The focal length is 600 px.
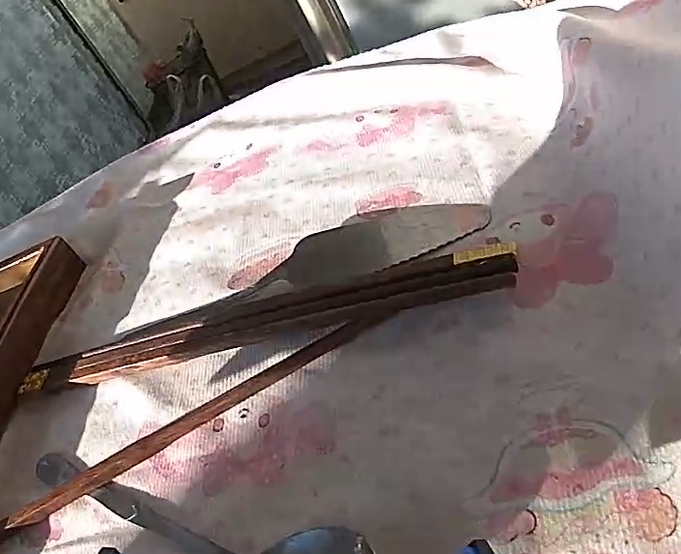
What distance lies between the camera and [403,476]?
16.7 cm

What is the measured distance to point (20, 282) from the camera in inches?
14.07

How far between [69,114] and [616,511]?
157.6cm

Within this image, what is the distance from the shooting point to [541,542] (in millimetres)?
136

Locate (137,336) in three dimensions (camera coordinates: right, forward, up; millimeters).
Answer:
(-96, 269, -27)

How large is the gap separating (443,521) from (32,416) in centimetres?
21.6

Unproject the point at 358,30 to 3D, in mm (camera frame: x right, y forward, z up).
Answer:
(32, 826, 367)

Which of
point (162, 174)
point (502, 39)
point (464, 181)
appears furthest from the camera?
point (162, 174)

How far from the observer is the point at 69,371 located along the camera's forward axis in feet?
0.873

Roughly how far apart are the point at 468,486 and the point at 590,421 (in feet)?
0.132

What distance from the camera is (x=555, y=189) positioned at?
0.230 m

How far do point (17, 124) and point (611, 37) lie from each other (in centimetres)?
130.7

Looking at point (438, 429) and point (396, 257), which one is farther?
point (396, 257)

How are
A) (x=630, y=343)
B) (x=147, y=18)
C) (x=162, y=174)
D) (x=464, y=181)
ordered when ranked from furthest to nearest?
1. (x=147, y=18)
2. (x=162, y=174)
3. (x=464, y=181)
4. (x=630, y=343)

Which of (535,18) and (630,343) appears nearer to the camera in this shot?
(630,343)

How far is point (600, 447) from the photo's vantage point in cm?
14.8

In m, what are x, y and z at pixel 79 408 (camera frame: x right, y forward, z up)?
(-0.122, 0.253, -0.058)

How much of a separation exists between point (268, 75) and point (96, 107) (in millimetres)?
712

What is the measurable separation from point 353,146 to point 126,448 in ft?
0.628

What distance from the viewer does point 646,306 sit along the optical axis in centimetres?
17.4

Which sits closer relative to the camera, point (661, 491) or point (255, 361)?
point (661, 491)

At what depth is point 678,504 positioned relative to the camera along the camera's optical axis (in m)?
0.127

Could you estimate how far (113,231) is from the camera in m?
0.363
